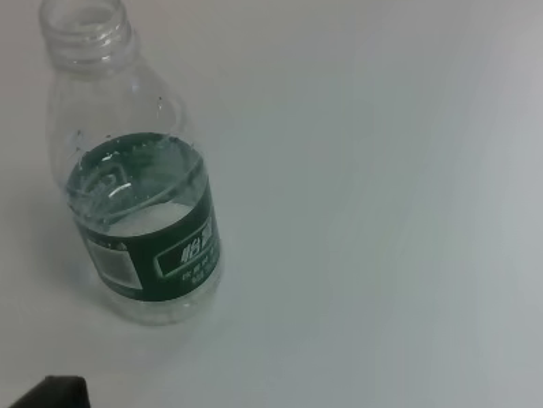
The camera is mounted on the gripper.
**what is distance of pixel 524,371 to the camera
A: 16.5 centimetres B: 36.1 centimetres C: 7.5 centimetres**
B

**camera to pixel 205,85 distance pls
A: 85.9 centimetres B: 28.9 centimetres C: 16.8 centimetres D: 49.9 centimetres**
D

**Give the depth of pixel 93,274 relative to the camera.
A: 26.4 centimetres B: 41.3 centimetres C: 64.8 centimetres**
B

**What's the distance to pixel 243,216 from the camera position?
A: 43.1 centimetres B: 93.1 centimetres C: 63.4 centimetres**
A

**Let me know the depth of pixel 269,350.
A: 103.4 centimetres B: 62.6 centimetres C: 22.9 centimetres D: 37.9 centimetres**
D

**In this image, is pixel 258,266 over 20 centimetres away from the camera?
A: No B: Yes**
B

